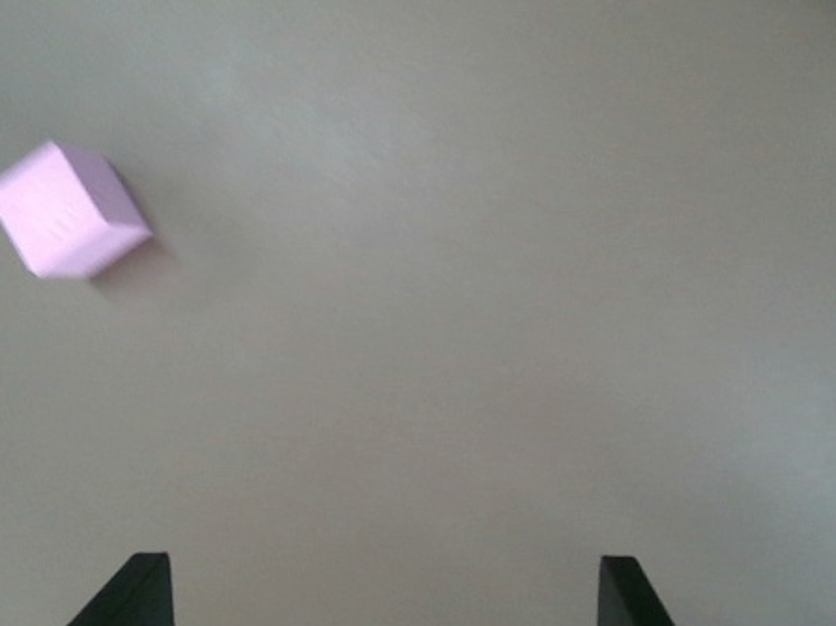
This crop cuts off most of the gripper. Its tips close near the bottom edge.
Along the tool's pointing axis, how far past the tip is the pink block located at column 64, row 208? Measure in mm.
roughly 306 millimeters

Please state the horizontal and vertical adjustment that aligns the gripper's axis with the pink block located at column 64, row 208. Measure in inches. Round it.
left by 9 inches; up by 4 inches

